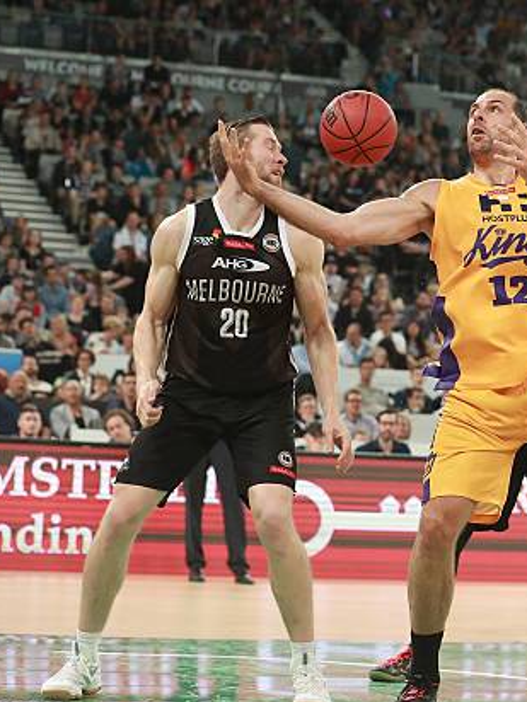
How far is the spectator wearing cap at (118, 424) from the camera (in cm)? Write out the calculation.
Endpoints: (118, 409), (118, 444)
True size ~ 33.9 cm
Apparent size = 444 - 409 = 35 px
Focal length ~ 1530 px
Depth = focal length * true size / apparent size = 1530 * 33.9 / 35 = 1481.9 cm
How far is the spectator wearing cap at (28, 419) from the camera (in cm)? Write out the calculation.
Endpoints: (30, 403), (30, 438)
True size ~ 33.6 cm
Apparent size = 438 - 403 = 35 px
Depth = focal length * true size / apparent size = 1530 * 33.6 / 35 = 1468.8 cm
